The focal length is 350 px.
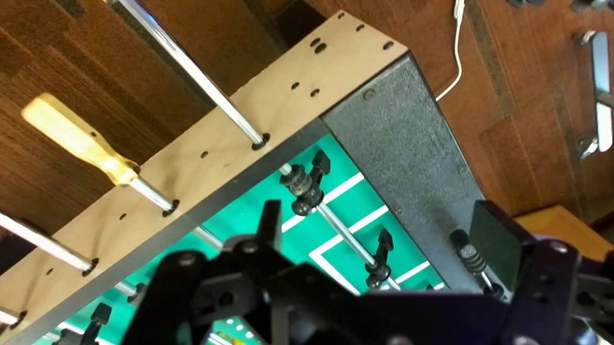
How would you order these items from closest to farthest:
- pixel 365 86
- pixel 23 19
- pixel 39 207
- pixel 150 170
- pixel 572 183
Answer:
1. pixel 365 86
2. pixel 150 170
3. pixel 23 19
4. pixel 39 207
5. pixel 572 183

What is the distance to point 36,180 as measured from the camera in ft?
4.346

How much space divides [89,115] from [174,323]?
139.1 cm

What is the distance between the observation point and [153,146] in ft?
4.402

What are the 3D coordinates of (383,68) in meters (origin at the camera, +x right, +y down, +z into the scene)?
(0.081, -0.115, 0.382)

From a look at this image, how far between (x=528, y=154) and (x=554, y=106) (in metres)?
0.245

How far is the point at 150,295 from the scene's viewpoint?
0.302 feet

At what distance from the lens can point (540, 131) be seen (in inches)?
64.63

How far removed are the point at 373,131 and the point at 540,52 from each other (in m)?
1.387

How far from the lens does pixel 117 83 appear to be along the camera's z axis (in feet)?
3.918

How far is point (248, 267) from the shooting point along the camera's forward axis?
0.346 feet

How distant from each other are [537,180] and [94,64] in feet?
6.679

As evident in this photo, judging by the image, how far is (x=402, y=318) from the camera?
8.5 cm

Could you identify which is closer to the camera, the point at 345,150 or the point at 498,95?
the point at 345,150

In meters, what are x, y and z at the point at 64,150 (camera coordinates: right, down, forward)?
(-0.891, -0.085, 1.283)

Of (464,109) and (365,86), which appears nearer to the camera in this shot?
(365,86)

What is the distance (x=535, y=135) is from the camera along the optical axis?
165.4 cm
